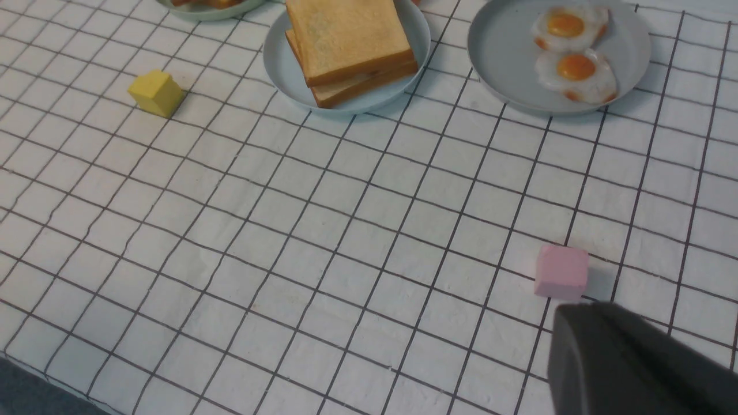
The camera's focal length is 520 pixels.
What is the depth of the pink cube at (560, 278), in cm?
44.9
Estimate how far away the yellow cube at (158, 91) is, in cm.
59.3
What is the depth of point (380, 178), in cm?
52.0
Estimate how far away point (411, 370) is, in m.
0.434
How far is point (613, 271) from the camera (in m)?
0.454
